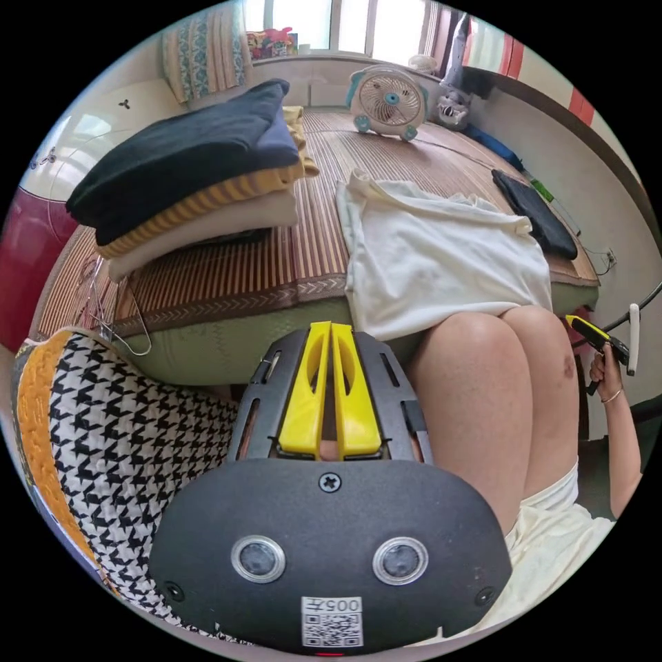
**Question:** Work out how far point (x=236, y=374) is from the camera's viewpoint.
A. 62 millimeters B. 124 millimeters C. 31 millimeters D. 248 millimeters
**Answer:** D. 248 millimeters

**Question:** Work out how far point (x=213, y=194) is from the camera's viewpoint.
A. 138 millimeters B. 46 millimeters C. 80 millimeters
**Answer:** A. 138 millimeters

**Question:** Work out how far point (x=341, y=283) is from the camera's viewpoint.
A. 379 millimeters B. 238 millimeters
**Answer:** B. 238 millimeters

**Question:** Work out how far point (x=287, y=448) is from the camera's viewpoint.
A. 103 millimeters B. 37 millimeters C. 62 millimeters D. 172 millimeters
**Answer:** C. 62 millimeters

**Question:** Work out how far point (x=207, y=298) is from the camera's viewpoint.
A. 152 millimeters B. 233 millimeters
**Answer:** B. 233 millimeters

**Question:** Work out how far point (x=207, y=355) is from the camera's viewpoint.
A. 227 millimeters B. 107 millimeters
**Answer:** A. 227 millimeters

